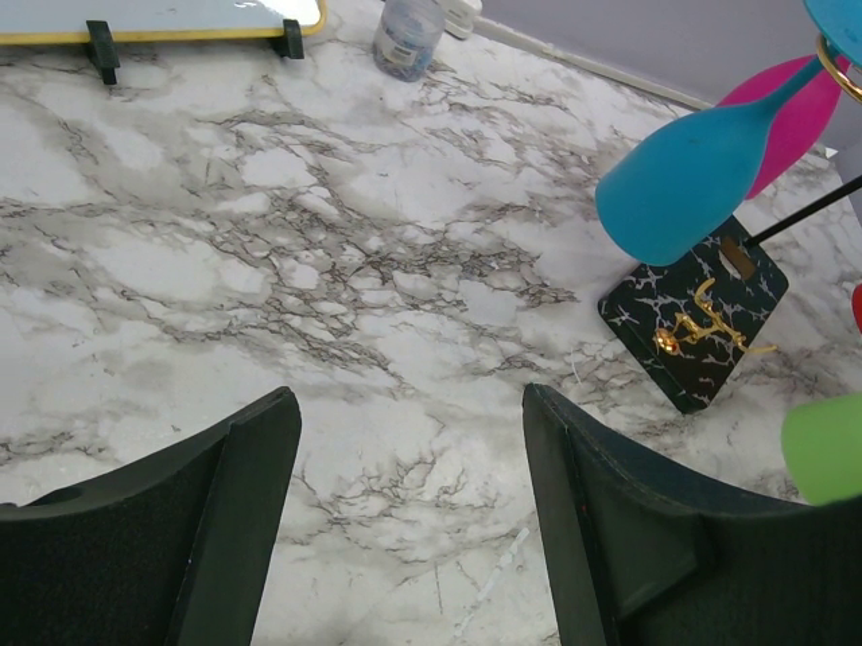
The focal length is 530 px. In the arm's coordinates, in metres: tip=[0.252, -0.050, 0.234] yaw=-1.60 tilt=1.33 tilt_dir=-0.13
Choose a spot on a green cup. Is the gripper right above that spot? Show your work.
Green cup: pixel (822, 434)
Where the gripper would land: (291, 496)
Gap right in the picture: about 0.308 m
Gap up in the picture: about 0.031 m
Picture right, in the arm's axes = (cos(yaw), sin(yaw)) = (cos(-1.60), sin(-1.60)) = (-0.029, -1.000)
Picture up, in the arm's axes = (-sin(yaw), cos(yaw)) = (1.000, -0.029)
Move = gap right * picture right + gap up * picture up = 0.308 * (-0.029, -1.000) + 0.031 * (1.000, -0.029) = (0.022, -0.309) m
Goal = tip + move = (0.252, -0.050) + (0.022, -0.309) = (0.274, -0.359) m
Length of the move = sqrt(0.022^2 + (-0.309)^2) = 0.310 m
Lined up (within 0.02 m)? 0.310 >= 0.02, so no
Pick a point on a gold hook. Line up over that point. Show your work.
Gold hook: pixel (668, 342)
Where the gripper would land: (291, 496)
Gap right in the picture: about 0.330 m
Gap up in the picture: about 0.149 m
Picture right, in the arm's axes = (cos(yaw), sin(yaw)) = (cos(-1.60), sin(-1.60)) = (-0.029, -1.000)
Picture up, in the arm's axes = (-sin(yaw), cos(yaw)) = (1.000, -0.029)
Move = gap right * picture right + gap up * picture up = 0.330 * (-0.029, -1.000) + 0.149 * (1.000, -0.029) = (0.139, -0.334) m
Goal = tip + move = (0.252, -0.050) + (0.139, -0.334) = (0.391, -0.384) m
Length of the move = sqrt(0.139^2 + (-0.334)^2) = 0.362 m
Lined up already (within 0.02 m)? 0.362 >= 0.02, so no
